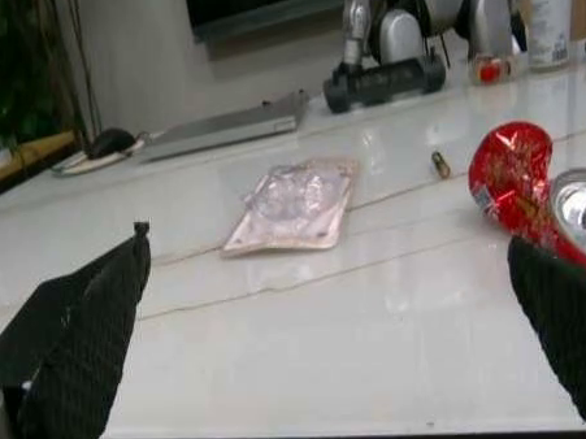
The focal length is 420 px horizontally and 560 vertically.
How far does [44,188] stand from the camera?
31.29 inches

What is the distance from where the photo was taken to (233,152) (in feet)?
2.249

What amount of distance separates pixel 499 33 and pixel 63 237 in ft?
3.278

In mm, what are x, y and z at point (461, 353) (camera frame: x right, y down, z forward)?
(89, 53, 220)

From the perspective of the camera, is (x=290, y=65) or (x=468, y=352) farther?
(x=290, y=65)

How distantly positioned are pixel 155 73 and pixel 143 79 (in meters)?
0.090

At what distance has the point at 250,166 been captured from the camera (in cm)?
59.1

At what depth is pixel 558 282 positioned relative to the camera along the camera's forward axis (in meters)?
0.100

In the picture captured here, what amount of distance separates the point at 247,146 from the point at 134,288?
0.595 metres

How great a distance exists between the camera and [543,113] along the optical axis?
1.675 feet

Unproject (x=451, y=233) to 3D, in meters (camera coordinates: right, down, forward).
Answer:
(0.122, 0.008, 0.323)

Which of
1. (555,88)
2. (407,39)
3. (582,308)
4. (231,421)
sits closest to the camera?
(582,308)

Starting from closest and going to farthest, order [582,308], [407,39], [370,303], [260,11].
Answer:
[582,308], [370,303], [407,39], [260,11]

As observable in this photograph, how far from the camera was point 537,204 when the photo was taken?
280mm

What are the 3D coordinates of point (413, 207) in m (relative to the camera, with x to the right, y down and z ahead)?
(0.107, -0.008, 0.374)

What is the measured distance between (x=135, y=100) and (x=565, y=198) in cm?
283.6

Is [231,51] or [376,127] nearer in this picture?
[376,127]

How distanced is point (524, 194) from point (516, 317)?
0.282ft

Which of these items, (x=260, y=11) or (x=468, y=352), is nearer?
(x=468, y=352)

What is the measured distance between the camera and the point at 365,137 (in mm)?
587

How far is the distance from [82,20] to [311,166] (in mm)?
2699

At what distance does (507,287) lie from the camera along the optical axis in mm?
255

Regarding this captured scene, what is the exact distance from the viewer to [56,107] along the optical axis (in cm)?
250.2
